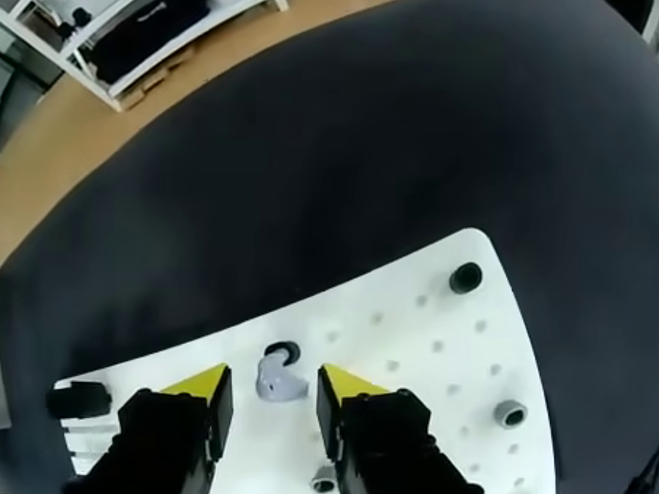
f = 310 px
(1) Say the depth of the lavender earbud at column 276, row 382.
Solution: around 9.7 centimeters
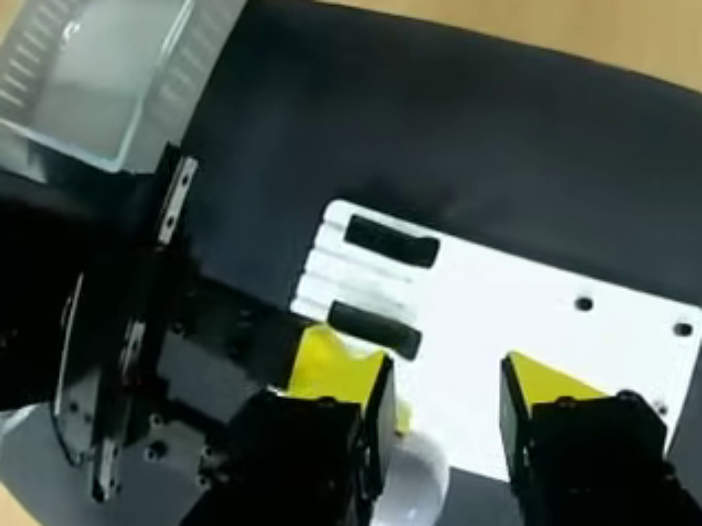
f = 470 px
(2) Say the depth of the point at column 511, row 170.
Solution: around 32.8 centimeters
